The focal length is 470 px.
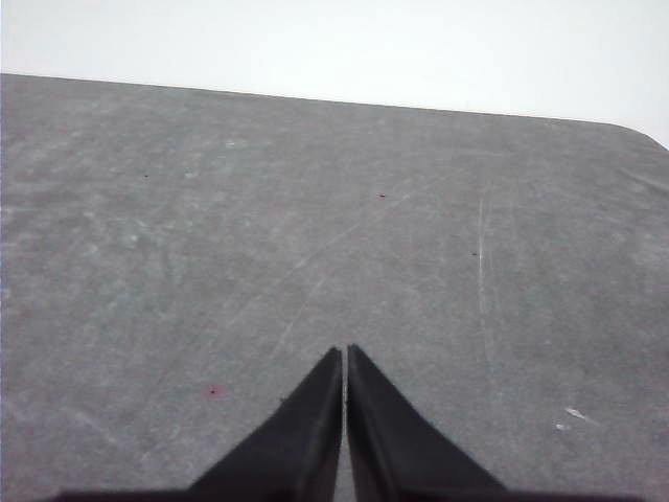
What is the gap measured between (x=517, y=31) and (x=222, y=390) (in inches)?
23.63

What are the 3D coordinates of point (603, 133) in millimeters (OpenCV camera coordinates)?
(355, -159, 649)

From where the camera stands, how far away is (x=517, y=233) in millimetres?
405

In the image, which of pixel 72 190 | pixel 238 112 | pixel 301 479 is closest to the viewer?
pixel 301 479

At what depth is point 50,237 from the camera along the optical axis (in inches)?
13.93

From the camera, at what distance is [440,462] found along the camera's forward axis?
0.239 ft

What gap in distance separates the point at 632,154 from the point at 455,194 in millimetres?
287

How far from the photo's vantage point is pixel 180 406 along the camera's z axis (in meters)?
0.24

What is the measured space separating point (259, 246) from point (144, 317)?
0.10 metres

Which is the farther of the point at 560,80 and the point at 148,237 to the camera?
the point at 560,80

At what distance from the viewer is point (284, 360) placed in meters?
0.27

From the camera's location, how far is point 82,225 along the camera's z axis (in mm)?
371

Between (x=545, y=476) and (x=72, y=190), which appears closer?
(x=545, y=476)

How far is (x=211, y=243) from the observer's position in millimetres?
364

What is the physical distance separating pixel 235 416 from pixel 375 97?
547 millimetres

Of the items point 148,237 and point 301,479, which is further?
point 148,237

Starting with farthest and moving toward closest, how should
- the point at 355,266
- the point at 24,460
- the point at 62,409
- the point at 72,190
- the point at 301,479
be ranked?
1. the point at 72,190
2. the point at 355,266
3. the point at 62,409
4. the point at 24,460
5. the point at 301,479

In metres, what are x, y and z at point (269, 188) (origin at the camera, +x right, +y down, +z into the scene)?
(-0.070, -0.057, 0.445)

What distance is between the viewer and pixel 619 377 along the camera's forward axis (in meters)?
0.28

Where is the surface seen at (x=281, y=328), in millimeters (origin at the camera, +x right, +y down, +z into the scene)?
(-38, 49, 291)

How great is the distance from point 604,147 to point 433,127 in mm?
215

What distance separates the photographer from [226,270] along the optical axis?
33.7cm

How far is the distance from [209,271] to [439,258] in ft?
0.57
